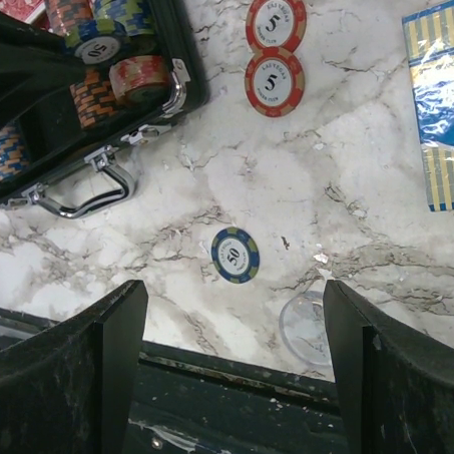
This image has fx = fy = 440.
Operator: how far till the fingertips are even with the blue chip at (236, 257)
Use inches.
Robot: 4.0 inches
